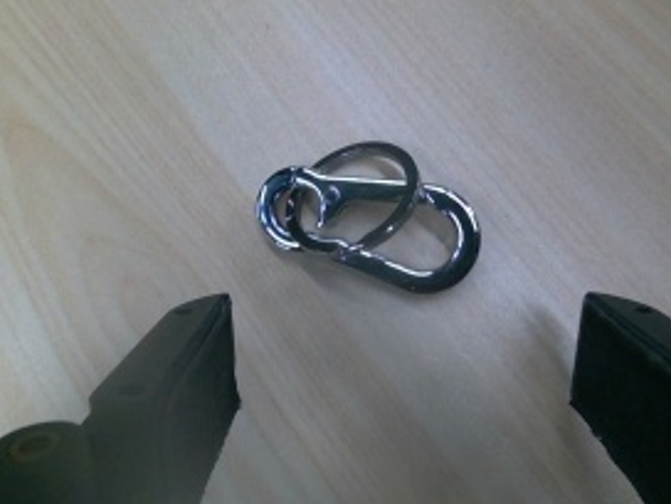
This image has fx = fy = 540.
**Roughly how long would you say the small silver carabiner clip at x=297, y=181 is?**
It's about 4.7 cm long.

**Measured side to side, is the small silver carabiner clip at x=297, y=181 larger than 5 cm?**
no

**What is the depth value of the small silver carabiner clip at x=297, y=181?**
Roughly 11.8 cm.

